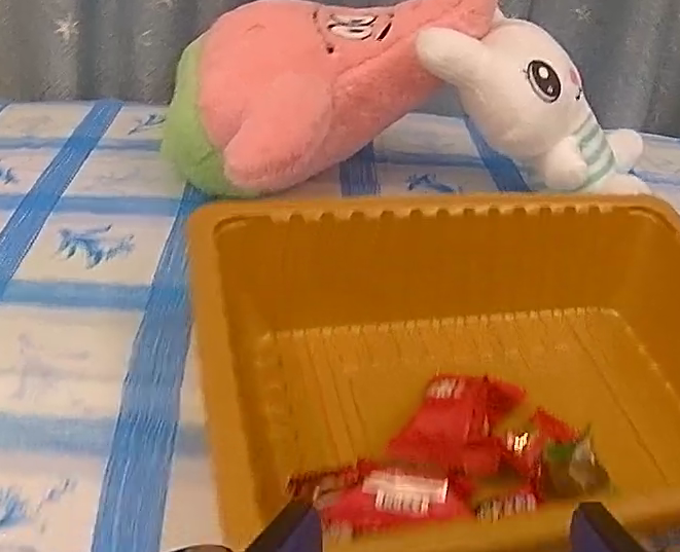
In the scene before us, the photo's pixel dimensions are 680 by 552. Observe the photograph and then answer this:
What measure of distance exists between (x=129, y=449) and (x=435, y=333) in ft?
0.570

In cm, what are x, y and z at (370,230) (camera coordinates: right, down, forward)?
(1.5, -2.3, 39.0)

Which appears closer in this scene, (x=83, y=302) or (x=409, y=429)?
(x=409, y=429)

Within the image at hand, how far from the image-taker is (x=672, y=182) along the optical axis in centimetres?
64.2

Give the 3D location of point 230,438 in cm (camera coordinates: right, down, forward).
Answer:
(-3.8, 5.5, 25.7)

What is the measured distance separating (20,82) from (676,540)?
0.707 m

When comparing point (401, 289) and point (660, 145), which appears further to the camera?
point (660, 145)

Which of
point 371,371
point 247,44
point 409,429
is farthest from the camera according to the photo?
point 247,44

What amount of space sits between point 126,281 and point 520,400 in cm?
23.6

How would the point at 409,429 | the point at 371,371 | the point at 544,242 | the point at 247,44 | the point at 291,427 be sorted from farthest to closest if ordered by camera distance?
the point at 247,44 > the point at 544,242 > the point at 371,371 > the point at 291,427 > the point at 409,429

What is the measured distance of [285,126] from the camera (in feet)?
1.498

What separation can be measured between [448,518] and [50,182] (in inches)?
16.34

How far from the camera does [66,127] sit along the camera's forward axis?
641 mm

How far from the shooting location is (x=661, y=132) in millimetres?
807

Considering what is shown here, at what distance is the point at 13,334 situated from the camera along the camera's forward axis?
39.0 cm

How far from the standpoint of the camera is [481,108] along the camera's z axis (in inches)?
18.87

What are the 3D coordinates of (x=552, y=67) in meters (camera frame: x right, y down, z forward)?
(0.137, -0.140, 0.482)

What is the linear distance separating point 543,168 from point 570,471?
0.253m

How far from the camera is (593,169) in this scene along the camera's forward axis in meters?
0.498

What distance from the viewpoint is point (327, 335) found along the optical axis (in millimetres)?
403

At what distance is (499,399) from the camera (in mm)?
342

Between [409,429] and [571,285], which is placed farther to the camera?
[571,285]

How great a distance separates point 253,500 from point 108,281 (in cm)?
24.2
